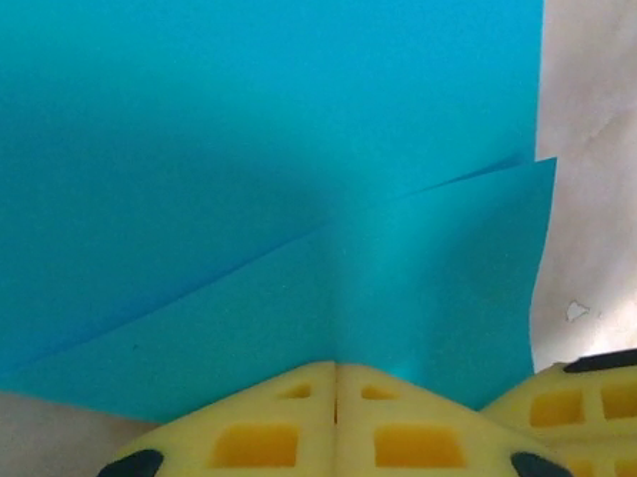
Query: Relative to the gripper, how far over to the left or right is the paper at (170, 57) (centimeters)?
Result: Left 1.9 centimeters
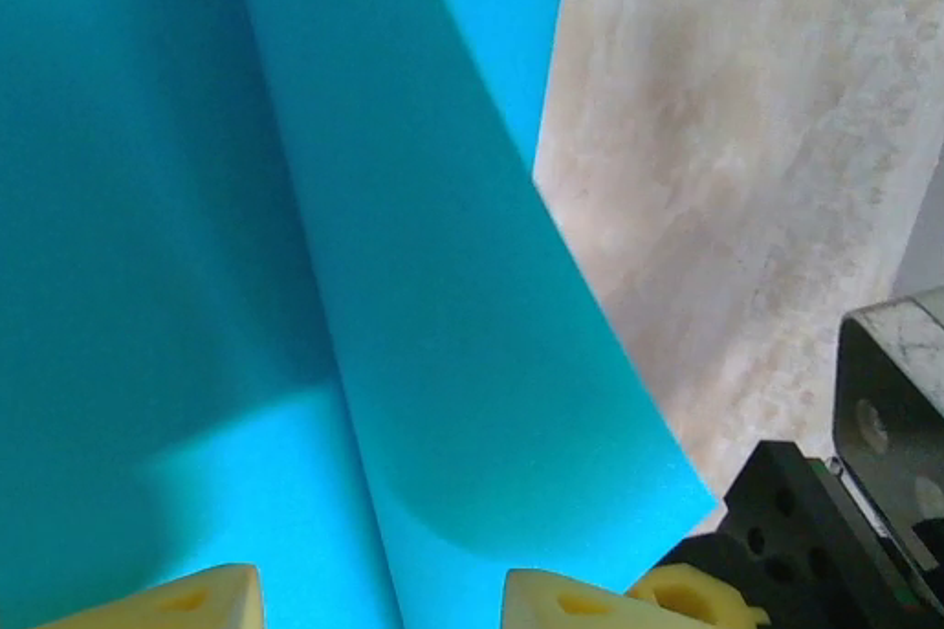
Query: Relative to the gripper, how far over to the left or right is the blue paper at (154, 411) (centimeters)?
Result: Left 2.9 centimeters
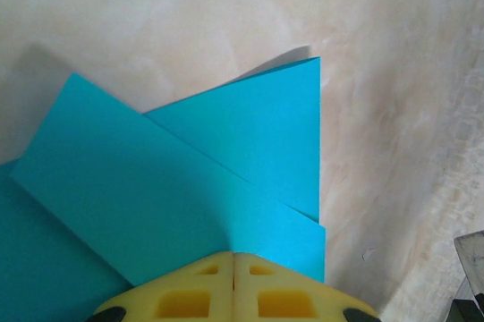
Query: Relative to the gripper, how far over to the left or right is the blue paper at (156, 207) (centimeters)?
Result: Left 1.6 centimeters
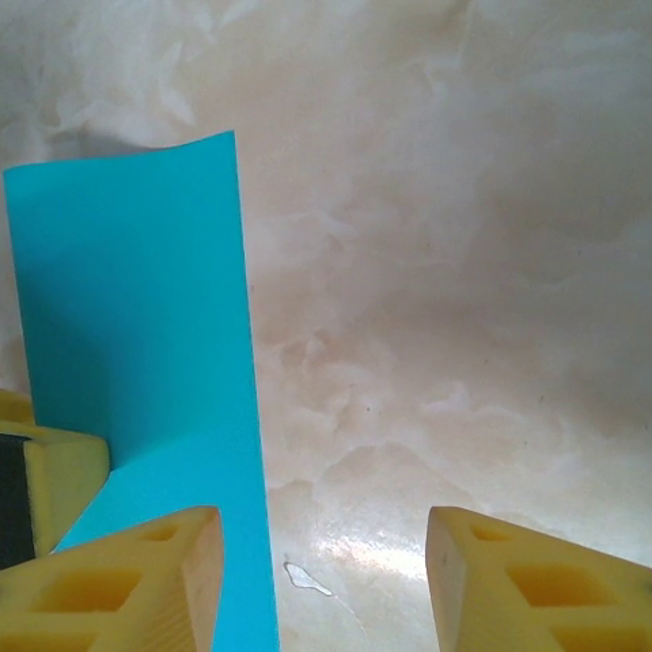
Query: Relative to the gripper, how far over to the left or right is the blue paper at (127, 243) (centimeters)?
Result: Left 6.5 centimeters
